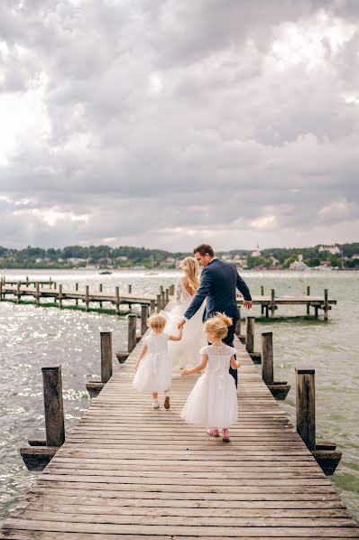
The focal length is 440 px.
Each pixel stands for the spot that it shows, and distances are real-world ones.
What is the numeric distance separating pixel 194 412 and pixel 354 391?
30.2 feet

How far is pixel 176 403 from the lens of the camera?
6.67 meters

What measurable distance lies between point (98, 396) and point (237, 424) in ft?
8.18

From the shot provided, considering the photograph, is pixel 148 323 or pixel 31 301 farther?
pixel 31 301

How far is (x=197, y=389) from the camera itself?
5038 millimetres

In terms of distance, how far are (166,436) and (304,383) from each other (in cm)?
180

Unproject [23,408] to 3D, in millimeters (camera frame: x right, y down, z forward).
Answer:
(-3955, 3505, 11146)

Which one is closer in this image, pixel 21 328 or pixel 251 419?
pixel 251 419

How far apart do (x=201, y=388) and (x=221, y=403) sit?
10.7 inches

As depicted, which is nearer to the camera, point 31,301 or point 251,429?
point 251,429

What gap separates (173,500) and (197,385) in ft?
4.98

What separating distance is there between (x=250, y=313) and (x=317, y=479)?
106 ft

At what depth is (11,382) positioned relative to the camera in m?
13.9

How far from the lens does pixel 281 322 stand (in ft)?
96.6

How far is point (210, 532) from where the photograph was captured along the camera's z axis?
326 cm

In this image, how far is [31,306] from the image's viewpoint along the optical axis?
138ft

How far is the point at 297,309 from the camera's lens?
39.0 m

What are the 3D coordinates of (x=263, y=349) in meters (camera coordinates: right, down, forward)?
(1.69, 1.60, 8.84)

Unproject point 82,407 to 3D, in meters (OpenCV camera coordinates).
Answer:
(-2.43, 3.46, 11.07)

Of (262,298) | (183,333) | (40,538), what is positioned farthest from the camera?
(262,298)

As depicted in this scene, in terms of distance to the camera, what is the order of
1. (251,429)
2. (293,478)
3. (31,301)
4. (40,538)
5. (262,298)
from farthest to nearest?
(31,301)
(262,298)
(251,429)
(293,478)
(40,538)

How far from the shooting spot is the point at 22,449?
5491 mm

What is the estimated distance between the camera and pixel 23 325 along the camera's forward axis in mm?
28029
